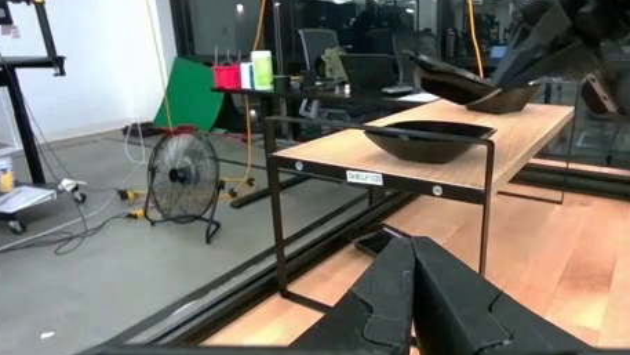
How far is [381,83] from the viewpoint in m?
2.888

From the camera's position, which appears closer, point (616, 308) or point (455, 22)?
point (616, 308)

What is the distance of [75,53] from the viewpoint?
4.423m

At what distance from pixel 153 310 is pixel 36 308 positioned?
1.861 feet

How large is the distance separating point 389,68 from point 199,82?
283.6 centimetres

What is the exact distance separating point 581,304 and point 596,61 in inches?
8.91

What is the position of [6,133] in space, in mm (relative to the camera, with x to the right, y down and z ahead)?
(-2905, -417, 4583)

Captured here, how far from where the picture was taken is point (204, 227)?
3003 mm

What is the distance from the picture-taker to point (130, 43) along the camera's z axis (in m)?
4.791

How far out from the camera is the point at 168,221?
310.8 centimetres

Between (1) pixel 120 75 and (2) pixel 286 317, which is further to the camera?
(1) pixel 120 75

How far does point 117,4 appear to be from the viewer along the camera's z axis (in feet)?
15.166

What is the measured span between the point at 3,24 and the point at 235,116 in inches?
95.47

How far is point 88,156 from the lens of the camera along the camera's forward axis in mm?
4775

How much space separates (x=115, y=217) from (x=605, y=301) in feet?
10.866

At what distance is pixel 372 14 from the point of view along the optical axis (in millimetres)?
3780

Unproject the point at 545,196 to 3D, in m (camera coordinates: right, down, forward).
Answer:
(0.362, 0.030, 0.662)

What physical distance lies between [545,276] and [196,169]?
266.8 cm

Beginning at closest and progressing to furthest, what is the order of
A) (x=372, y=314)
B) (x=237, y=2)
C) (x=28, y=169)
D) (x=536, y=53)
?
1. (x=372, y=314)
2. (x=536, y=53)
3. (x=28, y=169)
4. (x=237, y=2)

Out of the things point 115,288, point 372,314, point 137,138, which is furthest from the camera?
point 137,138

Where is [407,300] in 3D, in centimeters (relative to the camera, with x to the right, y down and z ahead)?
(1.5, 2.0, 7.0)

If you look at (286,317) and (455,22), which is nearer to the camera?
(286,317)

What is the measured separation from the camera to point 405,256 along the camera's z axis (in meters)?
0.089
